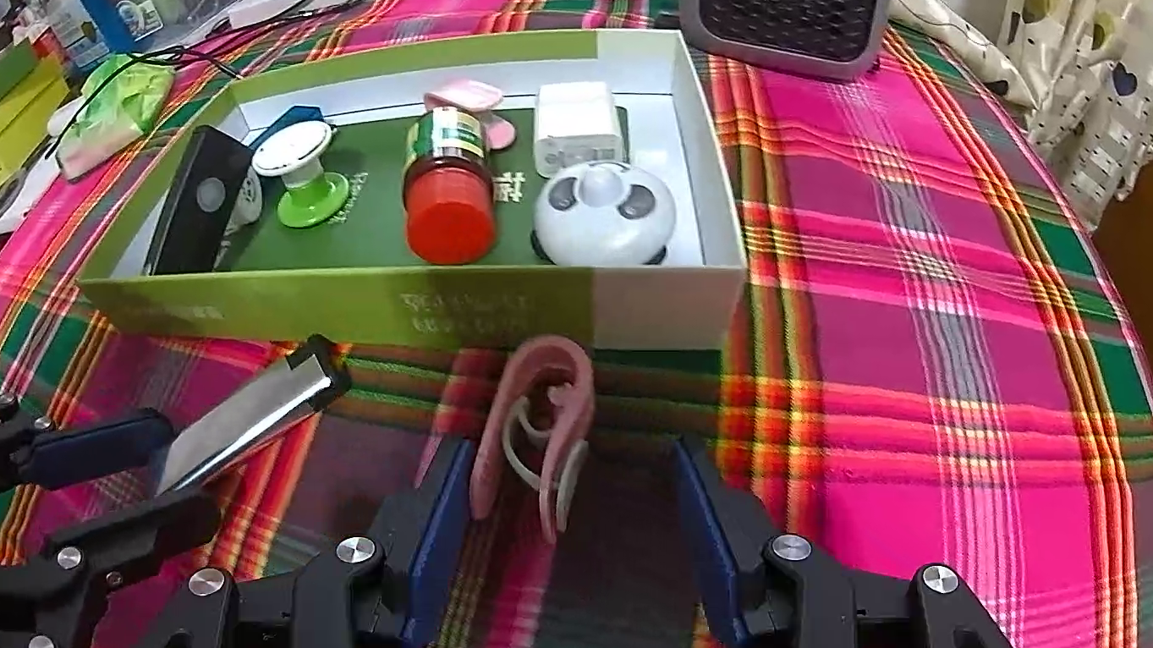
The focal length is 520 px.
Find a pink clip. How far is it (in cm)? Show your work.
Location: (550, 363)
Endpoints: (487, 420), (587, 449)
Span in the image = sqrt((587 - 487)^2 + (449 - 420)^2) = 104 px
Actual span ≈ 2.5 cm
Distance from the camera = focal length * actual span / span in the image = 520 * 2.5 / 104 = 12.5 cm
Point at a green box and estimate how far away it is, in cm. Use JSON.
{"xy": [677, 305], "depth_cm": 13.0}
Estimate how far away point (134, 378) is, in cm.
15.2
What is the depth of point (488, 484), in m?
0.121
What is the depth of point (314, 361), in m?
0.138
